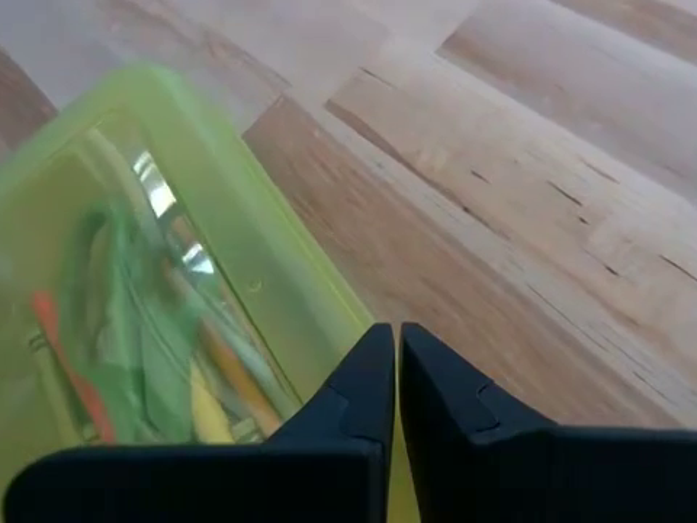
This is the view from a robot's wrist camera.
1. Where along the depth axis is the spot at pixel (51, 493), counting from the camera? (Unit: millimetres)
About 36 millimetres.
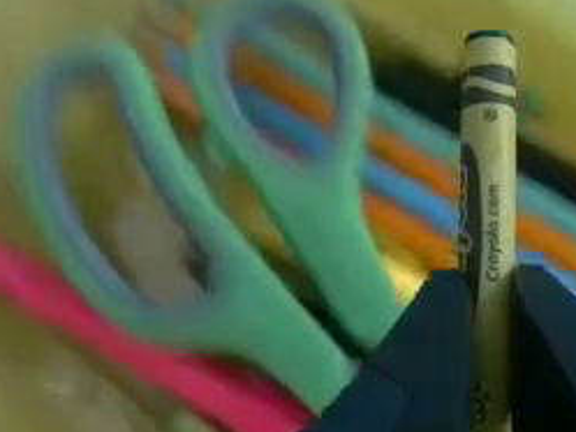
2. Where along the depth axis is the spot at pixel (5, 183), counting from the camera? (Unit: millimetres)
About 190 millimetres.
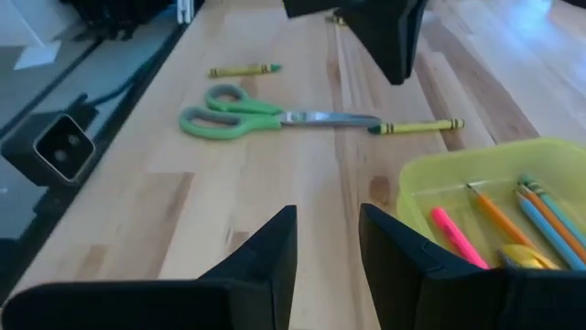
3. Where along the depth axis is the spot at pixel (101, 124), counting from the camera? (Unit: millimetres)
About 291 millimetres.
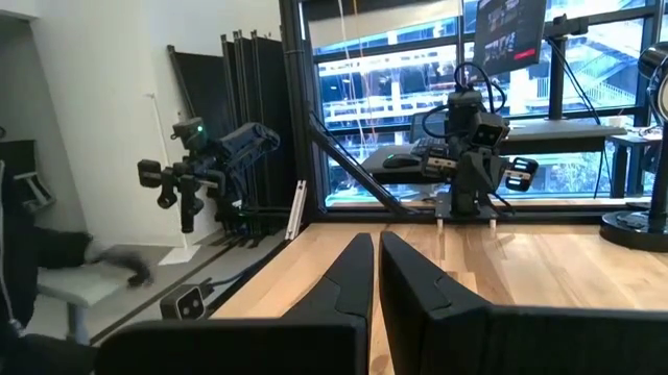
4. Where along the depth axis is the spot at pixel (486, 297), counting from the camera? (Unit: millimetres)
About 454 millimetres.
